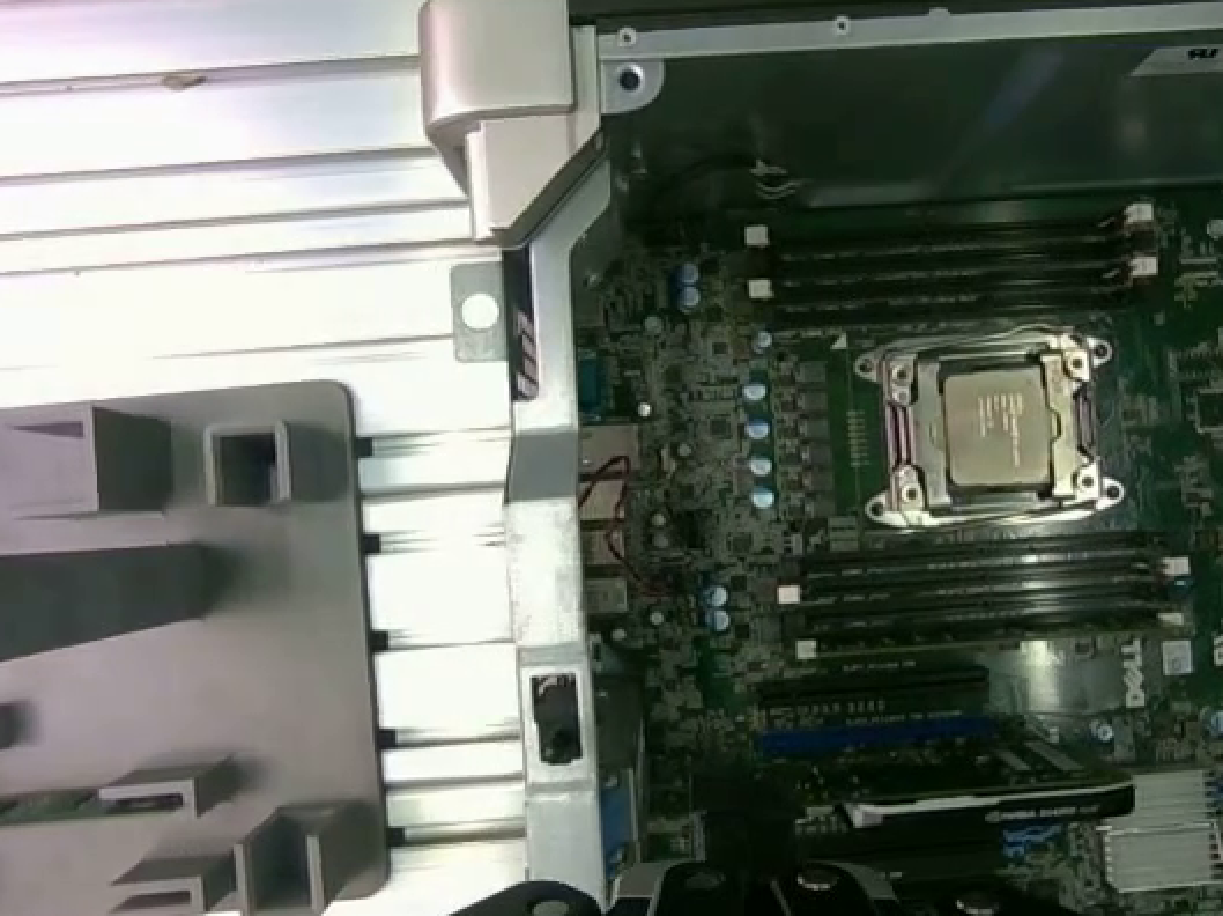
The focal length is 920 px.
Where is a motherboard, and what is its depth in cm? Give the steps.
Location: (962, 491)
Edge pixels: (957, 209), (981, 870)
Span in the image = √((981 - 957)² + (870 - 209)²) = 661 px
Physical span ≈ 25.9 cm
Depth = focal length × physical span / span in the image = 920 × 25.9 / 661 = 36.0 cm
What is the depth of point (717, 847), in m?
0.142
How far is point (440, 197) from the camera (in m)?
0.378
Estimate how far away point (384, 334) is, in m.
0.376
